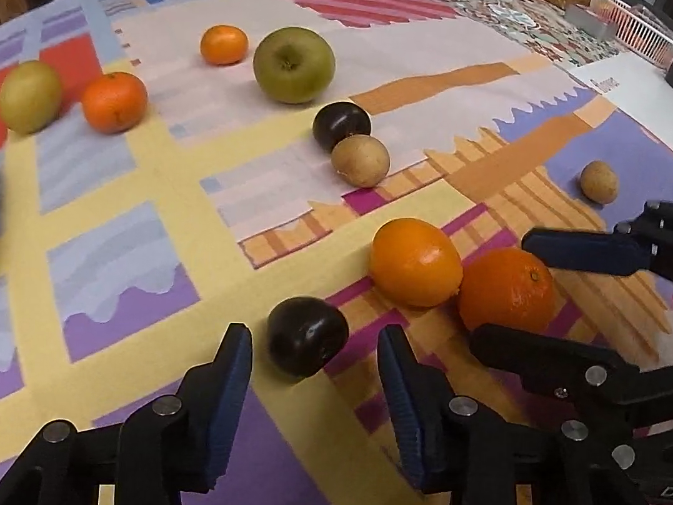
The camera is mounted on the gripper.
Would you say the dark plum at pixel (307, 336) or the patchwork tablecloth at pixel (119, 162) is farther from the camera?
The patchwork tablecloth

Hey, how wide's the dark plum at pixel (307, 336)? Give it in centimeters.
2.8cm

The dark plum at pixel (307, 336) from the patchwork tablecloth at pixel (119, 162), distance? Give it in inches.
5.8in

